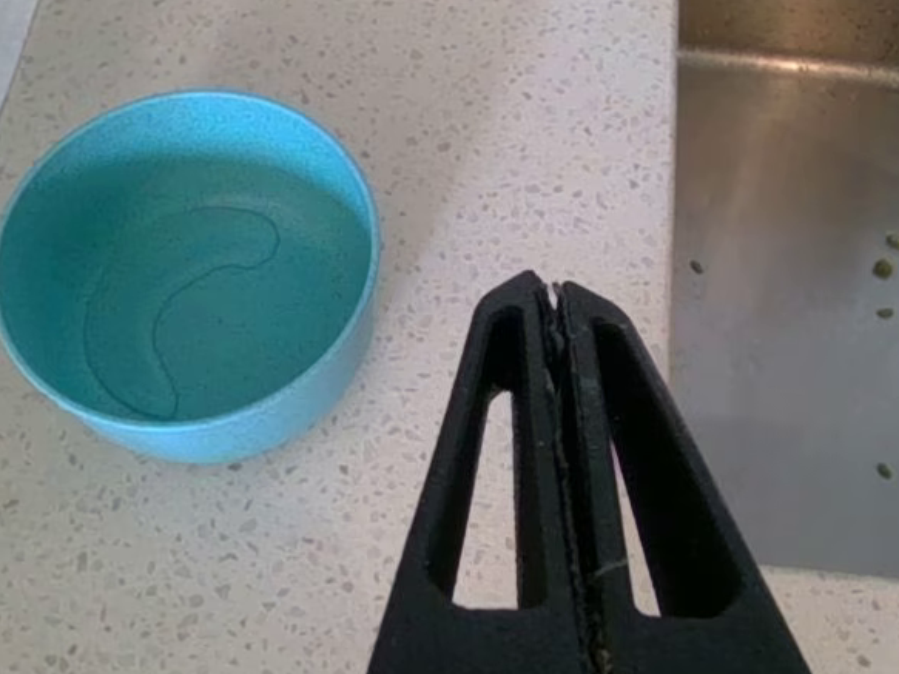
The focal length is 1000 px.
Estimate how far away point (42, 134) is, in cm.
37.5
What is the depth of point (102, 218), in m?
0.323
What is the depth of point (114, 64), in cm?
38.9
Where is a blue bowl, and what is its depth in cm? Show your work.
Pixel: (188, 222)
Edge pixels: (162, 457), (205, 91)
Size in the image = sqrt((205 - 162)^2 + (457 - 91)^2) = 369 px
True size: about 11.3 cm
Distance = focal length * true size / size in the image = 1000 * 11.3 / 369 = 30.6 cm
